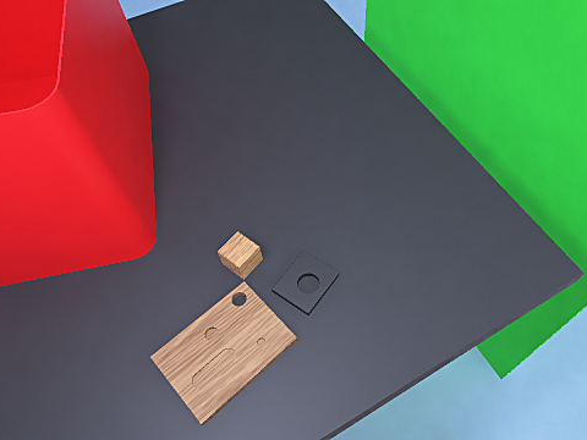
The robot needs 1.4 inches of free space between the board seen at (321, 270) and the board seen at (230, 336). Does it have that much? No.
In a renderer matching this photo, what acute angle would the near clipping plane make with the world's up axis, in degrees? 58°.
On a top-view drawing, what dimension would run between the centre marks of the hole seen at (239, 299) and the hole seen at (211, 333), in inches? 2.0 inches.
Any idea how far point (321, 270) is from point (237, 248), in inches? 4.2 inches.
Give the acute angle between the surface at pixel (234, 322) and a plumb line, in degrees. 90°.
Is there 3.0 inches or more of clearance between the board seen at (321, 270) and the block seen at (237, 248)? No.
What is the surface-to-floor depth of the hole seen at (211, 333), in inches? 0.2 inches.
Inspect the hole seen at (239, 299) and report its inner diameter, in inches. 0.7 inches.
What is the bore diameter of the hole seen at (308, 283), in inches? 1.1 inches.
